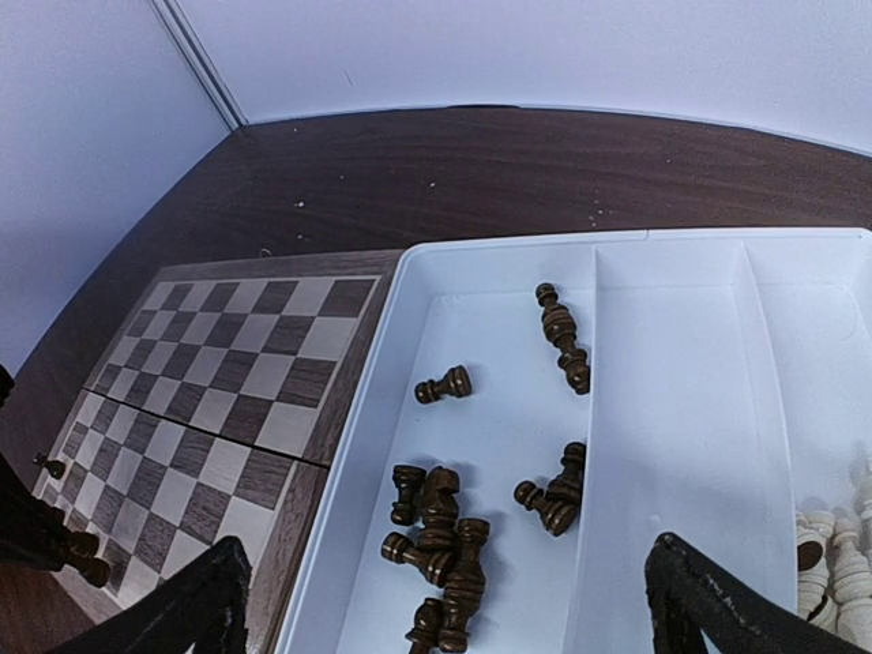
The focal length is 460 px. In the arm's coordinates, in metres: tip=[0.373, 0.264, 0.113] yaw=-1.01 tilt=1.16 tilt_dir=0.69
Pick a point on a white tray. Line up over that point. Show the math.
White tray: pixel (725, 409)
Going straight down, the gripper lands at: (524, 609)
Gap right in the picture ≈ 0.103 m
Gap up in the picture ≈ 0.070 m
Picture right, in the arm's axes = (cos(yaw), sin(yaw)) = (cos(-1.01), sin(-1.01)) = (0.532, -0.847)
Picture up, in the arm's axes = (-sin(yaw), cos(yaw)) = (0.847, 0.532)
Move = gap right · picture right + gap up · picture up = 0.103 · (0.532, -0.847) + 0.070 · (0.847, 0.532) = (0.114, -0.050) m
Goal = tip + move = (0.373, 0.264) + (0.114, -0.050) = (0.487, 0.214) m
Length of the move = √(0.114² + (-0.050)²) = 0.124 m
Already lined up (within 0.02 m)? 0.124 ≥ 0.02, so no
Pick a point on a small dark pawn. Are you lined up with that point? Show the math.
Small dark pawn: pixel (455, 384)
Going straight down, the gripper lands at: (524, 609)
Gap right in the picture ≈ -0.021 m
Gap up in the picture ≈ 0.107 m
Picture right, in the arm's axes = (cos(yaw), sin(yaw)) = (cos(-1.01), sin(-1.01)) = (0.532, -0.847)
Picture up, in the arm's axes = (-sin(yaw), cos(yaw)) = (0.847, 0.532)
Move = gap right · picture right + gap up · picture up = -0.021 · (0.532, -0.847) + 0.107 · (0.847, 0.532) = (0.079, 0.075) m
Goal = tip + move = (0.373, 0.264) + (0.079, 0.075) = (0.452, 0.339) m
Length of the move = √(0.079² + 0.075²) = 0.109 m
Lined up (within 0.02 m)? 0.109 ≥ 0.02, so no
